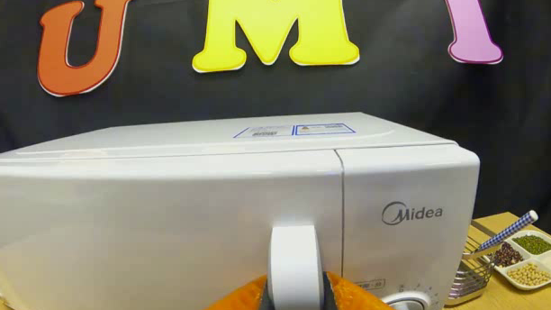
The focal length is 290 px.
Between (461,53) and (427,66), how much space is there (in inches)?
3.94

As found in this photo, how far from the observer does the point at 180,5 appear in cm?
51.5

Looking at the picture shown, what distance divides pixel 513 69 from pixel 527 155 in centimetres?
25.5

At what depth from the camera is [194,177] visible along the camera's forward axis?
0.385 ft

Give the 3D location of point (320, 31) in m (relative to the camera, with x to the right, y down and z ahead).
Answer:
(0.088, -0.287, 0.531)

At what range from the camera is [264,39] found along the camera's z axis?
533 mm

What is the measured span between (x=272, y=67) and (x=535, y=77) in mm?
680

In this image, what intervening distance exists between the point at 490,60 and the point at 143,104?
2.574ft

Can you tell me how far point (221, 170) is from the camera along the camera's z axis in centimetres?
11.8

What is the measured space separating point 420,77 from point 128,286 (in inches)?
24.43

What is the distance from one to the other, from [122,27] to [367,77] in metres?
0.546

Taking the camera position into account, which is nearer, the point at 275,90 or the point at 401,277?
the point at 401,277

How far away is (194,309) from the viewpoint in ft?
0.438

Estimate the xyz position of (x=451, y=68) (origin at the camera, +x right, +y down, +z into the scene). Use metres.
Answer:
(0.383, -0.217, 0.522)

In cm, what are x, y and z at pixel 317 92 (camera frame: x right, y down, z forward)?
(8.1, -14.0, 54.7)

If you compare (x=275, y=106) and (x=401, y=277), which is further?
(x=275, y=106)

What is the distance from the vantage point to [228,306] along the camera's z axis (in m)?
0.101

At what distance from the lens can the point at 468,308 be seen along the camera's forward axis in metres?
0.238

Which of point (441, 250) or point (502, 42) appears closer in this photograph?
point (441, 250)

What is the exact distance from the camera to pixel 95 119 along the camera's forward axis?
53.3 cm

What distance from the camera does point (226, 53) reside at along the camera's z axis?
535 mm
